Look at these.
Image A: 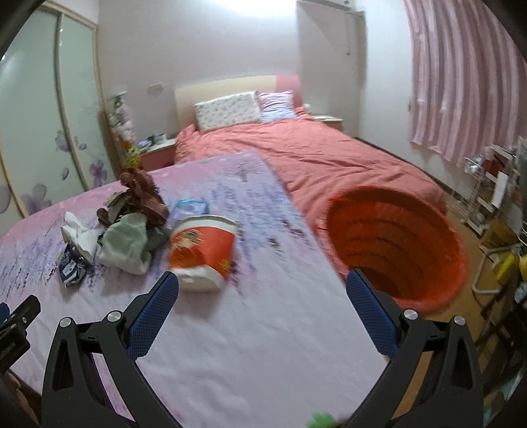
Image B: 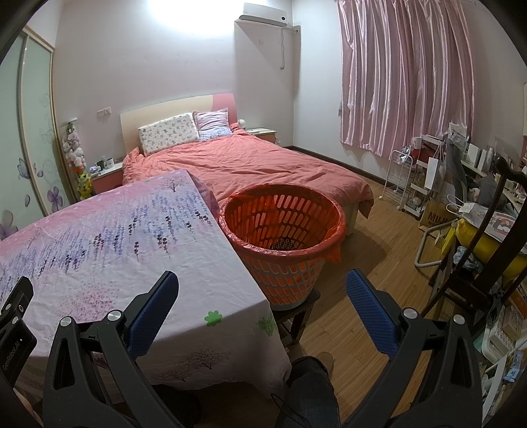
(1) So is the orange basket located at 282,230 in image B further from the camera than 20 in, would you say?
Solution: Yes.
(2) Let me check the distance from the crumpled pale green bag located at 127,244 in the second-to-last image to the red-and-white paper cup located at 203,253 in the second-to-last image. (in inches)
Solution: About 4.4 in.
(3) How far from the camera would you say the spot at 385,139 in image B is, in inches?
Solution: About 75.8 in.
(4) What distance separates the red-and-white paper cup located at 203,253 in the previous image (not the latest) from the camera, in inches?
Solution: About 8.4 in.
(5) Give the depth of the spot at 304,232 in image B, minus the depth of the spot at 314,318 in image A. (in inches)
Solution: 16.1 in.
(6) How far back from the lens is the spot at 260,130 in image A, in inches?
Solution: About 71.7 in.
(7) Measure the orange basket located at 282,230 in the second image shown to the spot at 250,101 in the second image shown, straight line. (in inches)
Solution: About 102.7 in.
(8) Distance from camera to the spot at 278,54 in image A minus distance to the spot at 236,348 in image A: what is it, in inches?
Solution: About 70.1 in.
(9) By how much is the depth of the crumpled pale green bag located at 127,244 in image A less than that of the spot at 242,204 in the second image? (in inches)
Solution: 11.8 in.
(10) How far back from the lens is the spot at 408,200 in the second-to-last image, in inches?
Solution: About 13.6 in.
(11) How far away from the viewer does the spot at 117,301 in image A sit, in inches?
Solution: About 7.6 in.
